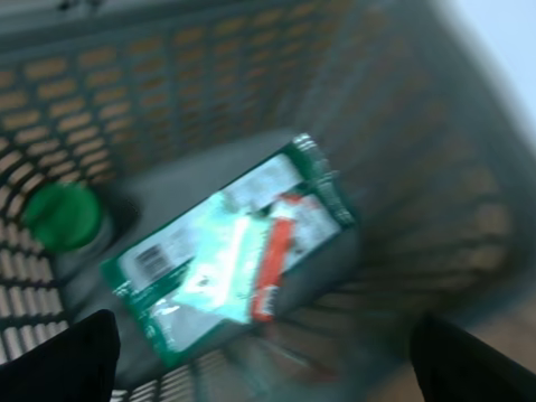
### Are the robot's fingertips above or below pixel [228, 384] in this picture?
above

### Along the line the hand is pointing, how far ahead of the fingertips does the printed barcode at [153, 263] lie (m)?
approx. 0.273 m

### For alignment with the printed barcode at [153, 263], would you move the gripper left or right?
left

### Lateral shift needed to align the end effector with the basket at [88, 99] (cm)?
left: 14.5 cm

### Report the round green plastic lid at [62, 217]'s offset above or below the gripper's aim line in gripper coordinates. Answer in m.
down: 0.096 m

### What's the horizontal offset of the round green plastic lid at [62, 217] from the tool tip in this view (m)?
left: 0.193 m

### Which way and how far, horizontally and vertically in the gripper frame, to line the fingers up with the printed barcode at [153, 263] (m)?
left: 0.124 m, down: 0.176 m

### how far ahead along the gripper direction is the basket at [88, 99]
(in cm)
approx. 23.9 cm

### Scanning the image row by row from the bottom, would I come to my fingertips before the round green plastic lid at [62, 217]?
yes

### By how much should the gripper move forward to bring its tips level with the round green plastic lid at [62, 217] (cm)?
approx. 23.6 cm

